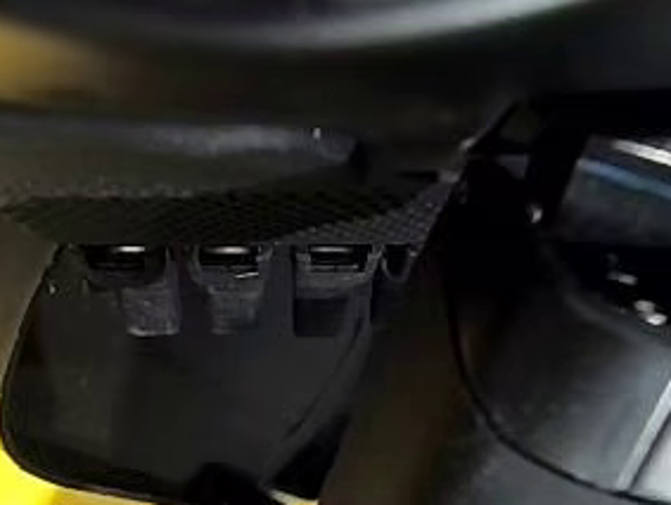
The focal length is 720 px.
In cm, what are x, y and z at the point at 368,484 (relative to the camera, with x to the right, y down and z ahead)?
(0.3, 2.4, 7.2)

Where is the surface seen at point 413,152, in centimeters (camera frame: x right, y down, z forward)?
(0.6, -0.8, 6.5)

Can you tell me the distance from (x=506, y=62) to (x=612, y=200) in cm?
1.5

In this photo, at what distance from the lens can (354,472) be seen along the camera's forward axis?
75 mm

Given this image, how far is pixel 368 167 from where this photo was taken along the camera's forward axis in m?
0.066

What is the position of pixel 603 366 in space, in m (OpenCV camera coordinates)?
(0.021, 0.009, 0.057)

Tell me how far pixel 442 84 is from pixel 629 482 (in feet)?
0.114

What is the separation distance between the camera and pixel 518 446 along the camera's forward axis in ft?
0.199

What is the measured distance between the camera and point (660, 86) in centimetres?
5.8

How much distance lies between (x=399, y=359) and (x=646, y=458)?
0.079ft

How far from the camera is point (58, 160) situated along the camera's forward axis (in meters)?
0.063

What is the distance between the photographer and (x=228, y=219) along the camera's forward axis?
0.080 metres

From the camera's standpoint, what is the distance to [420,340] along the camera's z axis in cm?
6.9

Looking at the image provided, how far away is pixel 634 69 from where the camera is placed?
0.057m

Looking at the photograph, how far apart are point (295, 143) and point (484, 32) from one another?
0.017 m

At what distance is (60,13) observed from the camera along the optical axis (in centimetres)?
5.1
